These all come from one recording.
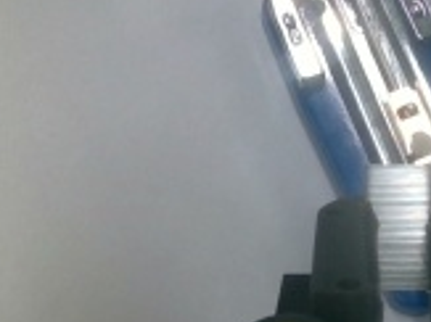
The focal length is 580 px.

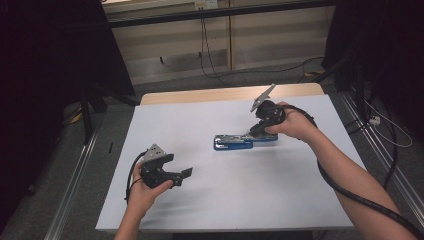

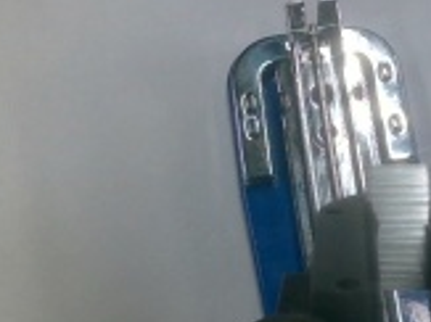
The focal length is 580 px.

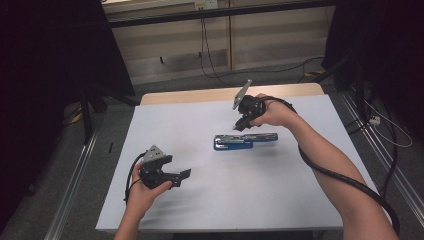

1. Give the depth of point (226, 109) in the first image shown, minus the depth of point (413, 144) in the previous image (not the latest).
4.7 centimeters
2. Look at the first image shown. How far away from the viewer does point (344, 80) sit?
18.7 centimeters
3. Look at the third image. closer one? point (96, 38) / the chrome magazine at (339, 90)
the chrome magazine at (339, 90)
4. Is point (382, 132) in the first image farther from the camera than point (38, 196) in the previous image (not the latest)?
nope
